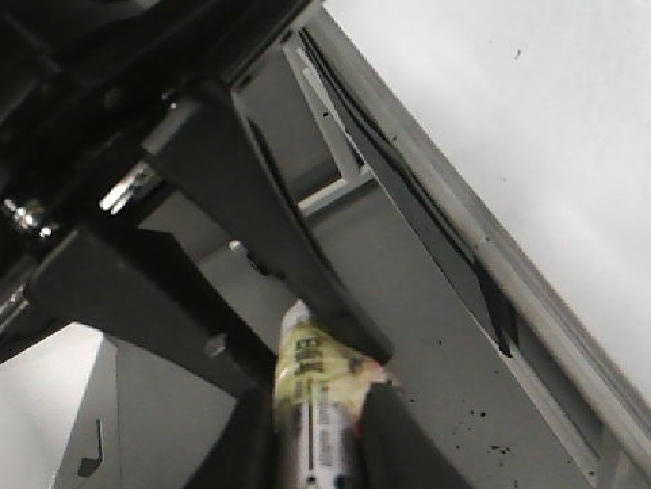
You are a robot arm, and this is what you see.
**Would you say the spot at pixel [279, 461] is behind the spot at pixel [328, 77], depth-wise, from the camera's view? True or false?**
false

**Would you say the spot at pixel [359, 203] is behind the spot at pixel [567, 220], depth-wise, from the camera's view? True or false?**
true

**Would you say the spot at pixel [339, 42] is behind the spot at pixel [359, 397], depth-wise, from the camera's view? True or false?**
true

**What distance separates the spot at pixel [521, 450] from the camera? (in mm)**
1071 millimetres

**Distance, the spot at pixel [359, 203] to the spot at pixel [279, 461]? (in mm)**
1332 millimetres

